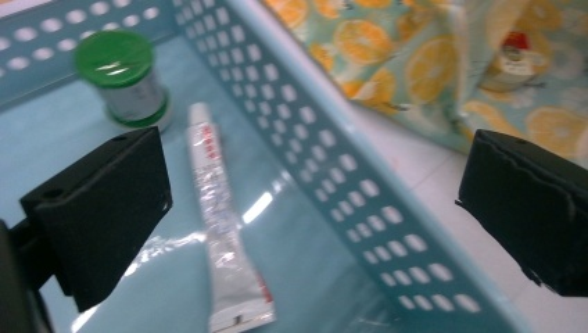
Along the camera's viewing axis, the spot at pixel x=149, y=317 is 16 centimetres out.
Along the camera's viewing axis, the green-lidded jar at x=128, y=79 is 15 centimetres out.
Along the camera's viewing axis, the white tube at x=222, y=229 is 17 centimetres out.
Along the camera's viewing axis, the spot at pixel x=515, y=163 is 7 centimetres out.
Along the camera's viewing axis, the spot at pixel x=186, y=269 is 17 centimetres out.
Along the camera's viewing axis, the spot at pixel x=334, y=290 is 18 centimetres out.
